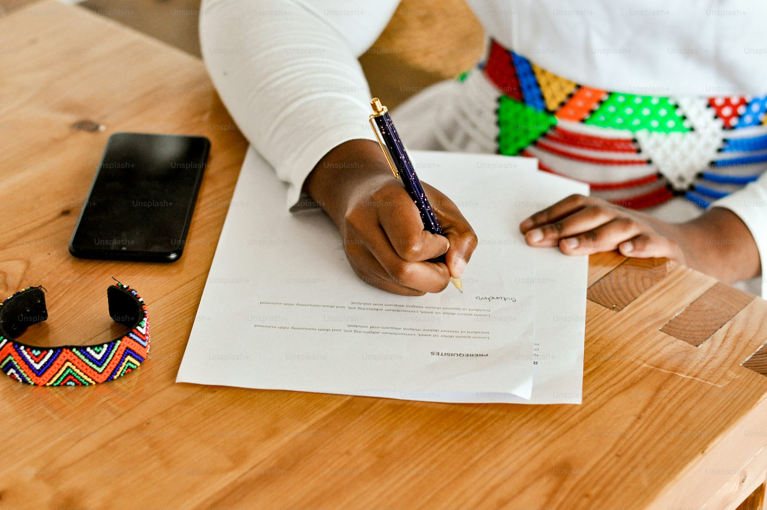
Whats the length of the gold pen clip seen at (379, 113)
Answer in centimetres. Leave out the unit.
5.0

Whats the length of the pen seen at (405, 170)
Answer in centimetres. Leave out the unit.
13.2

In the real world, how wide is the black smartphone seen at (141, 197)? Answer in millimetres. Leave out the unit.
76

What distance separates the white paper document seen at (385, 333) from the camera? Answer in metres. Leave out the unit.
0.617

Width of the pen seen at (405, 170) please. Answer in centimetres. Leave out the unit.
1.2

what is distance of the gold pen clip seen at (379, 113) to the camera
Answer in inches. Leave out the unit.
24.2

